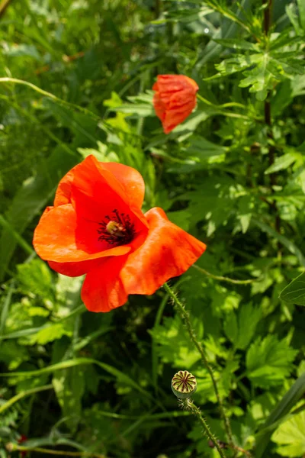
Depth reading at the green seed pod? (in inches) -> Approximately 11.1 inches.
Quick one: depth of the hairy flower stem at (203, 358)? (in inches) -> Estimated at 12.9 inches.
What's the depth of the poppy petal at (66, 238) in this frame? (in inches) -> It's roughly 13.5 inches from the lens.
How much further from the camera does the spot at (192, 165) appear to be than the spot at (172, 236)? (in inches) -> My estimate is 4.7 inches.
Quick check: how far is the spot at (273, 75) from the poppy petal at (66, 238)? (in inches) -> They're about 4.9 inches apart.
